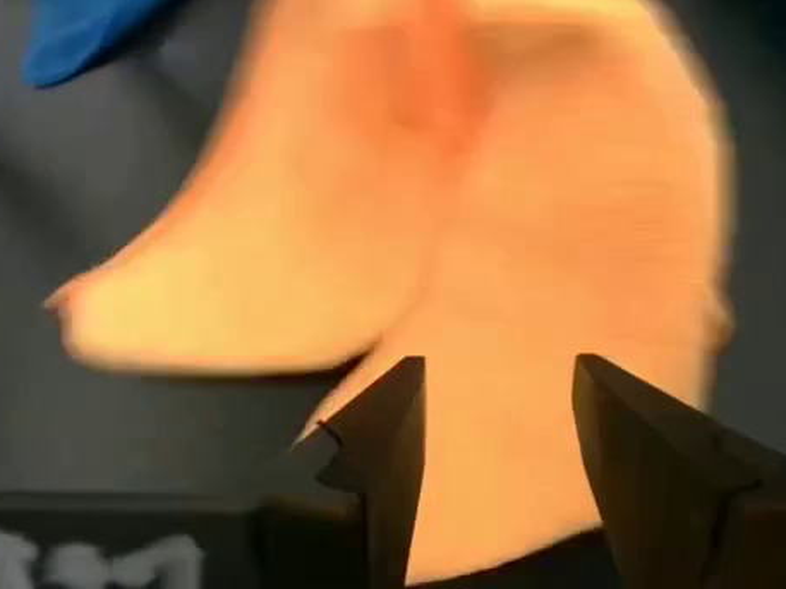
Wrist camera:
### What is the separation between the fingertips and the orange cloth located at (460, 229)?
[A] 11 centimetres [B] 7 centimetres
A

